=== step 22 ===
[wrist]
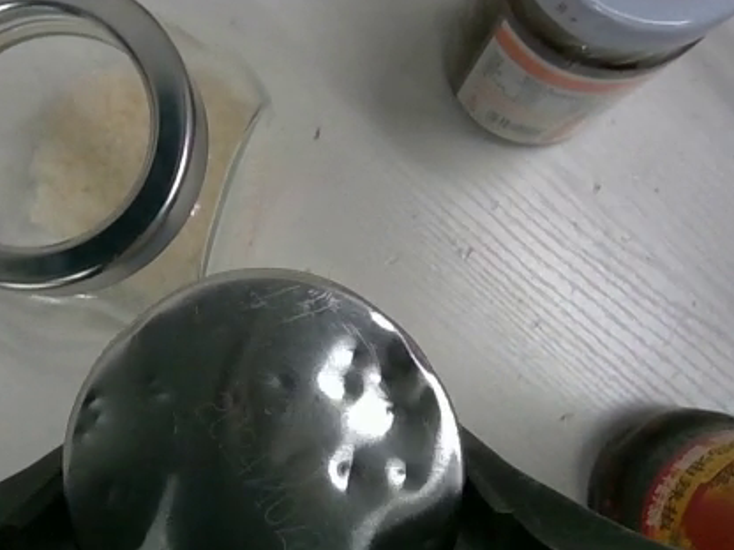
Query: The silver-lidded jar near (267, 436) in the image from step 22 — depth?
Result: 9.3 centimetres
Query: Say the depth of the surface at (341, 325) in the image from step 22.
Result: 10.0 centimetres
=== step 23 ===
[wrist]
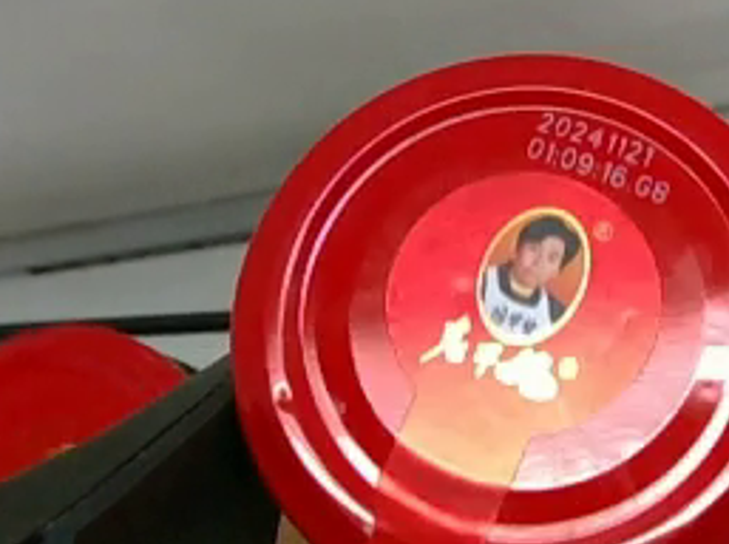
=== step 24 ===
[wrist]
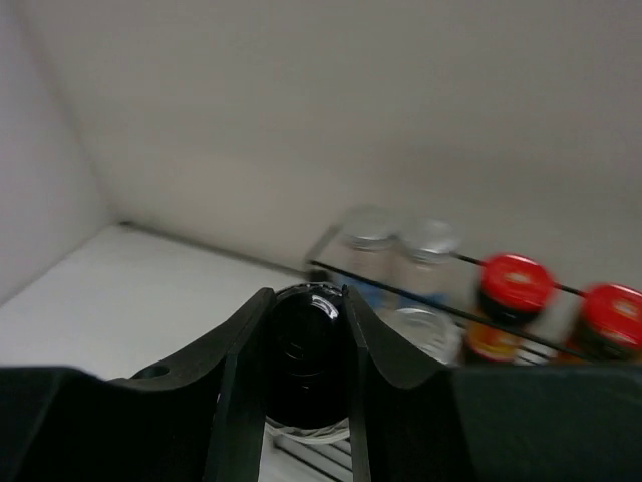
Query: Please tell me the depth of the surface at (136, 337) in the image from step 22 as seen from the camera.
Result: 9.9 centimetres
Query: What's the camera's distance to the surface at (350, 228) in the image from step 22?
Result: 24.5 centimetres
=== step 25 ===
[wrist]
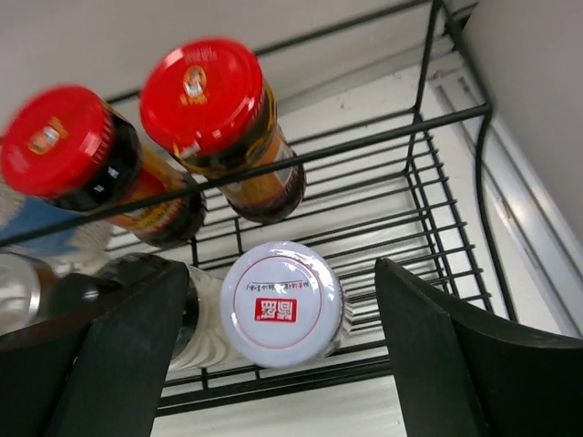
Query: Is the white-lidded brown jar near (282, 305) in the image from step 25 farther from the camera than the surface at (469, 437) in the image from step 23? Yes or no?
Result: yes
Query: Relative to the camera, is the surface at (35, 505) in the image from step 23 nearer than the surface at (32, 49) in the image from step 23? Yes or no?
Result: yes
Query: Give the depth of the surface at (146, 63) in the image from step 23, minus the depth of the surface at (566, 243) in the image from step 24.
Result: -8.2 centimetres
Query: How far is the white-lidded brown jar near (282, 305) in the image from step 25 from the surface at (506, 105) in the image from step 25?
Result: 40.3 centimetres
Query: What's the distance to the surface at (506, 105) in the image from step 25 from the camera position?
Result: 42.4 centimetres
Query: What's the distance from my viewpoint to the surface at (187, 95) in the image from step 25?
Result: 17.5 centimetres
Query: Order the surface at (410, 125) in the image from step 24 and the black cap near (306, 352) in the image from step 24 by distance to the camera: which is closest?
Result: the black cap near (306, 352) in the image from step 24
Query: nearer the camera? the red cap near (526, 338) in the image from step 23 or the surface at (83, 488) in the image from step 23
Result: the surface at (83, 488) in the image from step 23
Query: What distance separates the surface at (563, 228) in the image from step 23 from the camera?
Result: 12.5 centimetres
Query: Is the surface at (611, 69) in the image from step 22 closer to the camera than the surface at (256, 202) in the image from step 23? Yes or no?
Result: yes
